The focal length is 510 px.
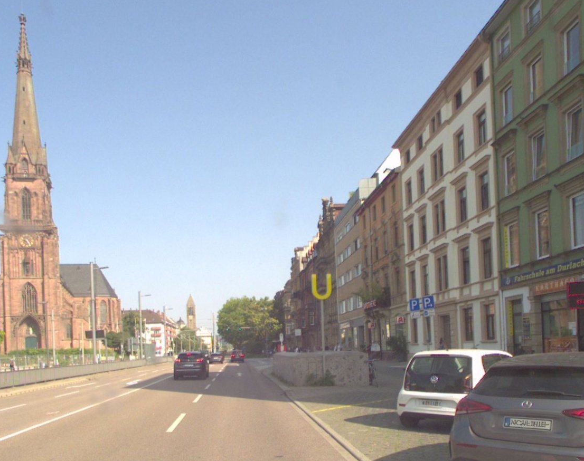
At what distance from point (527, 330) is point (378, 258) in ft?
79.5

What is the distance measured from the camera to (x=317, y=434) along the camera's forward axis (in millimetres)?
8683

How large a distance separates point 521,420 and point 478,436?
0.42m

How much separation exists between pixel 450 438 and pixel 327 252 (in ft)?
233

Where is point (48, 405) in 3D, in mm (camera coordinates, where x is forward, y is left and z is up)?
(15129, 7908, -5459)

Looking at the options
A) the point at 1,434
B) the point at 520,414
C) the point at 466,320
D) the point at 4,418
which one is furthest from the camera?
the point at 466,320

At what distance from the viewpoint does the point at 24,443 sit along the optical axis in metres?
7.80

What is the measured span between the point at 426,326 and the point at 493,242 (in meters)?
10.7

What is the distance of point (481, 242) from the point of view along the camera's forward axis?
2956 cm

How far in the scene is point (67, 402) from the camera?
51.8 ft

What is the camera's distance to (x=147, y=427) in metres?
9.59

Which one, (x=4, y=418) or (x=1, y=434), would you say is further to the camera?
(x=4, y=418)

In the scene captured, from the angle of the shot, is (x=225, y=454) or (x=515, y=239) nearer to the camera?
(x=225, y=454)

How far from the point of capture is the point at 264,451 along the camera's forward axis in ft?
23.5

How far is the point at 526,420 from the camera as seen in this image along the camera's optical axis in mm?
4727

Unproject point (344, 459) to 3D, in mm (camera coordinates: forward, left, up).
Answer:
(6616, -713, -3058)

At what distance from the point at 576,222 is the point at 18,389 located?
25.8 meters

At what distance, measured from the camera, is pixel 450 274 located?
3294 cm

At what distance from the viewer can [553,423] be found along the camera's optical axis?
15.0ft

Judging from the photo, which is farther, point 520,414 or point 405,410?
point 405,410

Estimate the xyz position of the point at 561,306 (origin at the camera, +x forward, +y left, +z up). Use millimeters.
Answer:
(24536, -12144, -3576)

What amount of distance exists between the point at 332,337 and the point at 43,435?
63.5 m

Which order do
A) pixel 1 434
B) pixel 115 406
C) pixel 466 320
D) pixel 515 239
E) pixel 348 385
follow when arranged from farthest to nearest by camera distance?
pixel 466 320, pixel 515 239, pixel 348 385, pixel 115 406, pixel 1 434
